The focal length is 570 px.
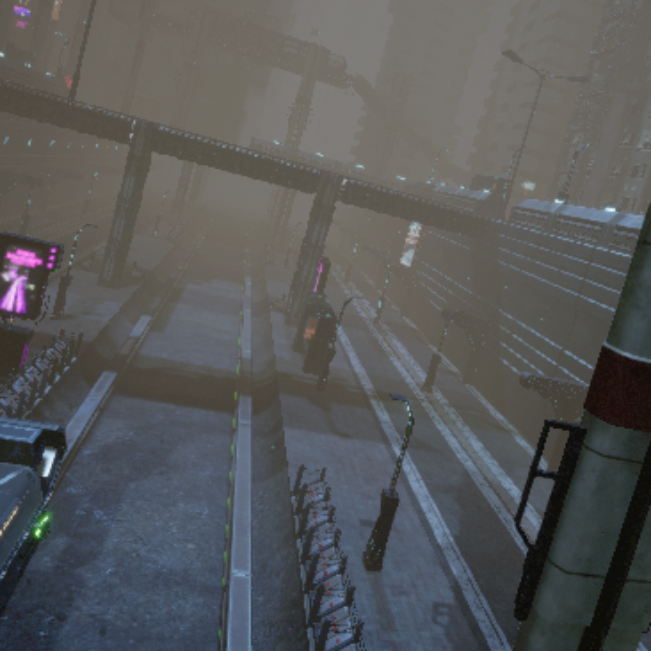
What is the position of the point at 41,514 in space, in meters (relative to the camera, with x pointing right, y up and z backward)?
(-6.18, -3.99, -14.03)

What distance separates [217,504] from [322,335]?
13.3 meters

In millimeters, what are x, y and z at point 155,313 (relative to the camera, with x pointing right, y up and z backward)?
(-11829, 1234, -41825)

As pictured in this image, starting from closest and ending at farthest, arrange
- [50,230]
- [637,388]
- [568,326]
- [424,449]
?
[637,388]
[424,449]
[568,326]
[50,230]

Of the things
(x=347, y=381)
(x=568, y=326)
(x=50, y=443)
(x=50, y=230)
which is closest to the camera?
(x=50, y=443)

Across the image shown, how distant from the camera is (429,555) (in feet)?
69.1

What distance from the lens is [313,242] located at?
4244cm

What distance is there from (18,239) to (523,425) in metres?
28.1

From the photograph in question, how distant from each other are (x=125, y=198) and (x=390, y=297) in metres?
34.3

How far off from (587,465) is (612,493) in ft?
1.99

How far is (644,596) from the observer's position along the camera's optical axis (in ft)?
32.8

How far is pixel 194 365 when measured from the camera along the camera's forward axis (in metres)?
35.1

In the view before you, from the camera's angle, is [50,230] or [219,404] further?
[50,230]

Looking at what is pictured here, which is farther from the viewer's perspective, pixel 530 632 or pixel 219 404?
pixel 219 404

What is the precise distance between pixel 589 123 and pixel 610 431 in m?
54.7

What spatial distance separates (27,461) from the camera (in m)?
13.1

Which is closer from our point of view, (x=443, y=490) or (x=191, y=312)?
(x=443, y=490)

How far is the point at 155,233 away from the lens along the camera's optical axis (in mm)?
64409

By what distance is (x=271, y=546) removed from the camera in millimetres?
20826

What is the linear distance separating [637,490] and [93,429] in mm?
22007

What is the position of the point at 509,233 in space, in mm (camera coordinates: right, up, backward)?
(13447, 6819, -39777)

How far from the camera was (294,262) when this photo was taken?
238 ft

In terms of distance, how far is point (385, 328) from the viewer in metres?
51.6
